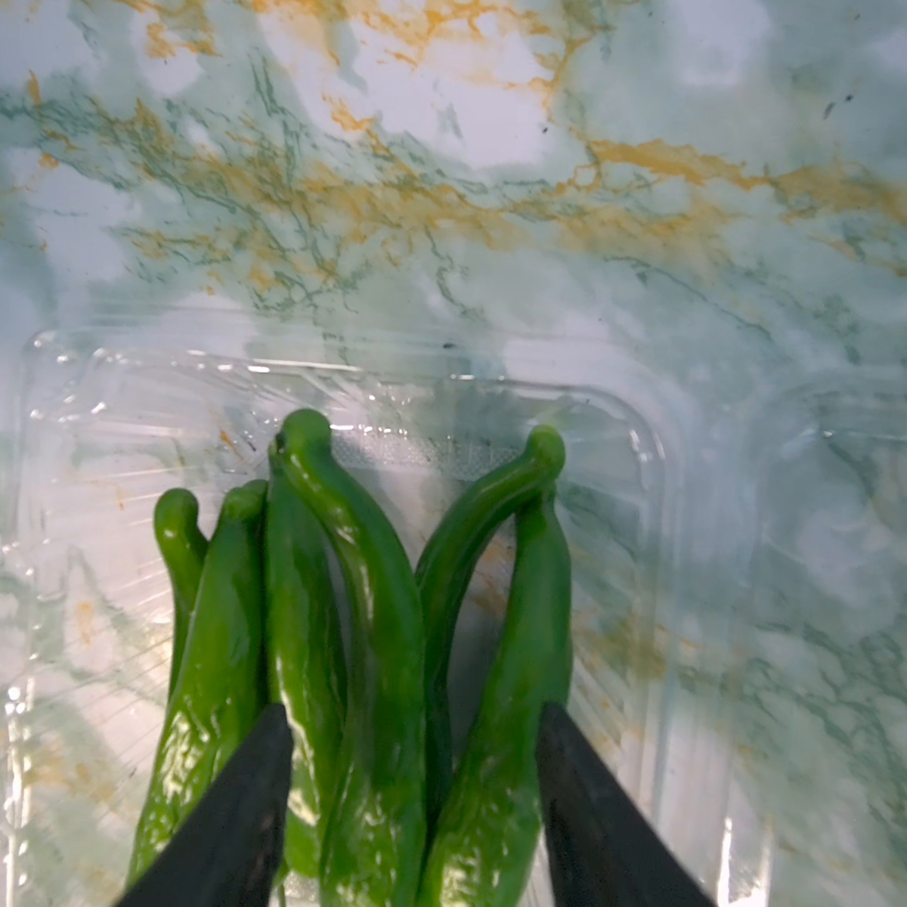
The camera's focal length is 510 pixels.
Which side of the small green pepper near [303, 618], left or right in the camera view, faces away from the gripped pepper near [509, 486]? left
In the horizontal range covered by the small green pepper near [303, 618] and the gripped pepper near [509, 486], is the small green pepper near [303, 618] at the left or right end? left
